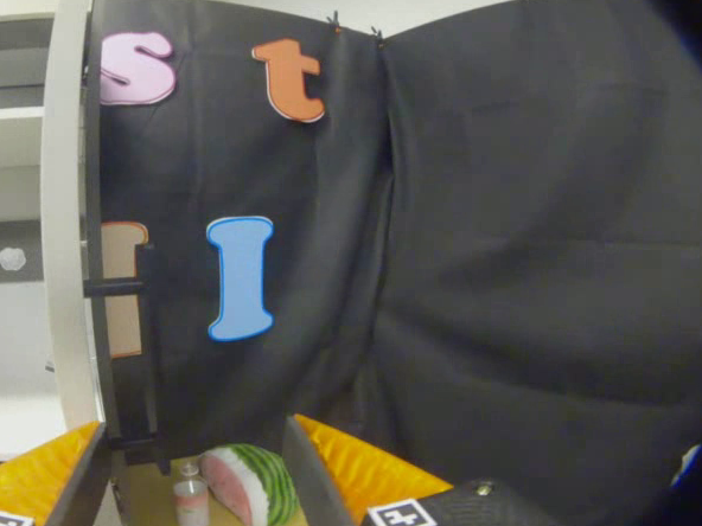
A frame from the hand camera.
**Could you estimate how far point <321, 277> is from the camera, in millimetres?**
Maybe 842 millimetres.

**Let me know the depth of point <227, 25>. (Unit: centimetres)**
Close to 72.3 centimetres.

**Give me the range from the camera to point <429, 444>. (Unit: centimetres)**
I'd say 82.3 centimetres.

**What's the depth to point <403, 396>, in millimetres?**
Somewhere near 881 millimetres.

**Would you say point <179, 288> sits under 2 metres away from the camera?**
Yep.

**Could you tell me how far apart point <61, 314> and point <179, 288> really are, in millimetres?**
The distance is about 597 millimetres.

